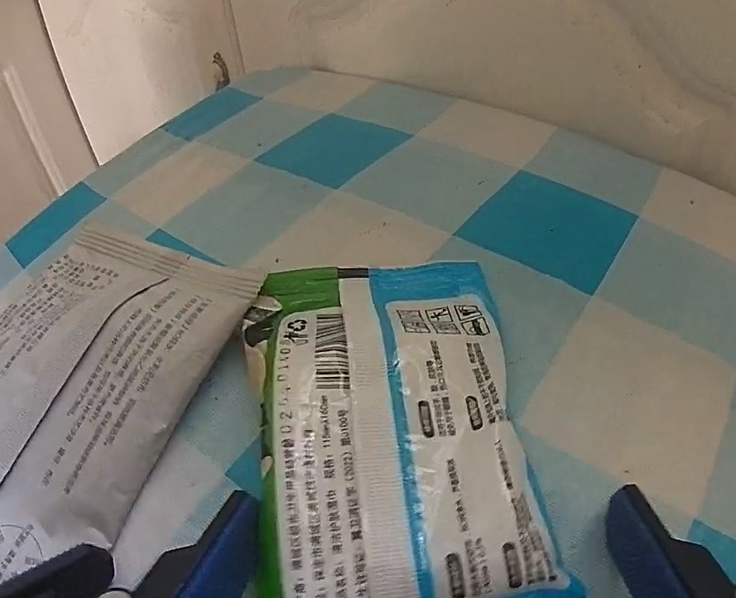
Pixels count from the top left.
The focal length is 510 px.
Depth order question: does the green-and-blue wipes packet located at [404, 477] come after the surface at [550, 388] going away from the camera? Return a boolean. False
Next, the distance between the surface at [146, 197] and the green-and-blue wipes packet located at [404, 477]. 7.5 inches.
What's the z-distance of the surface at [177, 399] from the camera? 5.3 inches.
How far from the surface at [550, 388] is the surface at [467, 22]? 7.7 inches.
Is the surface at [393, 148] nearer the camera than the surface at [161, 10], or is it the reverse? The surface at [393, 148].
